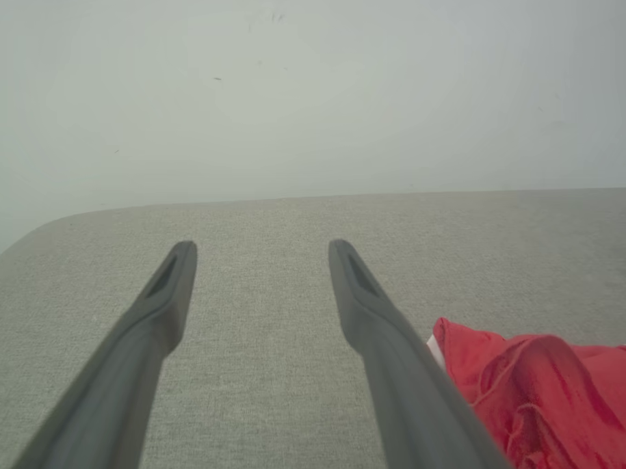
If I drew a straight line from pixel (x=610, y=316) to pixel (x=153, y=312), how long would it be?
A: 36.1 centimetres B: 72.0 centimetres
A

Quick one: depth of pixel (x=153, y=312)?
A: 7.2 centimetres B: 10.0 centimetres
A

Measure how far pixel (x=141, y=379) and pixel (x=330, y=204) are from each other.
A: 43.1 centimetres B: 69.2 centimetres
A

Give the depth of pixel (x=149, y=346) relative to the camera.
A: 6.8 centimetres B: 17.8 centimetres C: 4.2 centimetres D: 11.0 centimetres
A

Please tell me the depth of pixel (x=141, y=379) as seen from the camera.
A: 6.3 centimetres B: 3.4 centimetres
A

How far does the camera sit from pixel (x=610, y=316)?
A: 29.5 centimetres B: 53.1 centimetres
A

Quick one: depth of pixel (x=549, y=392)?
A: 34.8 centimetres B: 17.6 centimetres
B

